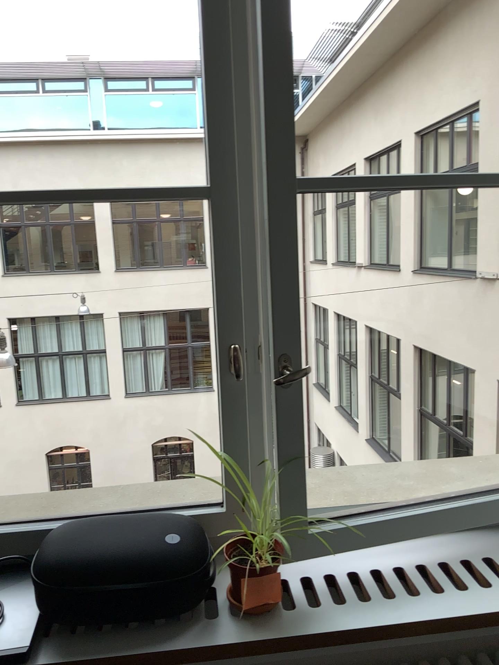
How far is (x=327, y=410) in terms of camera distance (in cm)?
265

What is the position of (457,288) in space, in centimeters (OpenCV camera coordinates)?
(80, -14, 211)

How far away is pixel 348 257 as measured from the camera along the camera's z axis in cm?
346

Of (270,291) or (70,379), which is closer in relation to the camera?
(270,291)

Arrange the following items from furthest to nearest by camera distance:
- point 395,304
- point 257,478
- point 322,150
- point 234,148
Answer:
1. point 322,150
2. point 395,304
3. point 257,478
4. point 234,148

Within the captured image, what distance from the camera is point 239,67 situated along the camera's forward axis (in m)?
1.12

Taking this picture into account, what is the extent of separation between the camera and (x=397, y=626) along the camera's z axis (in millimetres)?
1022

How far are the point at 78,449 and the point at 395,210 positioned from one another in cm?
207

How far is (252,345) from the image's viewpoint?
1199mm

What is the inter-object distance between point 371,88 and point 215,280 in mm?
2508

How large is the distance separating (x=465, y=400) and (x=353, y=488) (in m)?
0.85

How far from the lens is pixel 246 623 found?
1.02 meters

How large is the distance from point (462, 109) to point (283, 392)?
1588 mm

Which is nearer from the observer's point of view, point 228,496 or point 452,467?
point 228,496

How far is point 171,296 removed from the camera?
2359 mm

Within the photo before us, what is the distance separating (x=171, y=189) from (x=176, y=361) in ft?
5.19

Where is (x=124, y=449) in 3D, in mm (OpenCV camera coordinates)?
(-580, 583, 2590)

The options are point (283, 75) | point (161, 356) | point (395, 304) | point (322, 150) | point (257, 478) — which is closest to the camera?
point (283, 75)

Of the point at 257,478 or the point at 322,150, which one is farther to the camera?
the point at 322,150

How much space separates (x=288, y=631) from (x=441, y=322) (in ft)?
5.06

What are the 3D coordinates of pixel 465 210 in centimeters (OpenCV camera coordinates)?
(81, -43, 207)

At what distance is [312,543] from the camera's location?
1.15 m

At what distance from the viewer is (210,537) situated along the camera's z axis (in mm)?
1221
